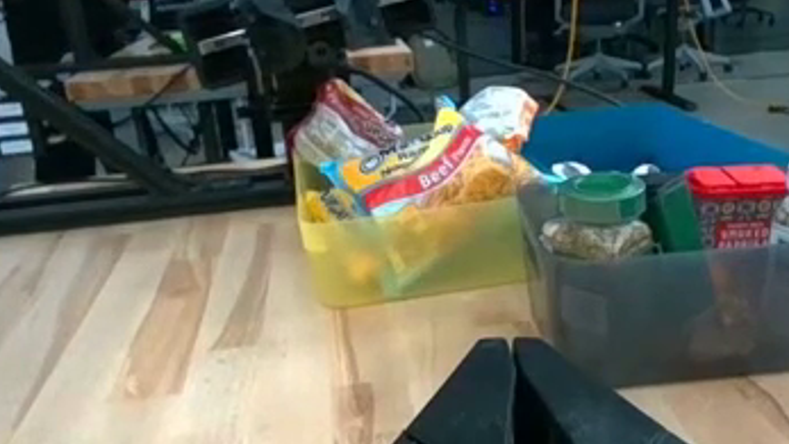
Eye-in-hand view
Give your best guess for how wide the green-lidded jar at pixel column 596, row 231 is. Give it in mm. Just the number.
54
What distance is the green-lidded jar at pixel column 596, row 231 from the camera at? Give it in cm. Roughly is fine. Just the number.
38
